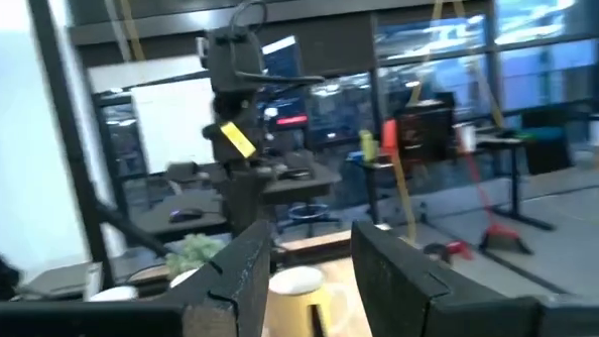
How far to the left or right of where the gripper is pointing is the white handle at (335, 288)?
right 70 millimetres
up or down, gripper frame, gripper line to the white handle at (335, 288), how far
down 285 millimetres
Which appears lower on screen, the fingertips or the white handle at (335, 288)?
the white handle at (335, 288)
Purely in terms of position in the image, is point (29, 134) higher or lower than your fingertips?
higher
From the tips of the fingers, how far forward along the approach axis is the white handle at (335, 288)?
approx. 319 millimetres
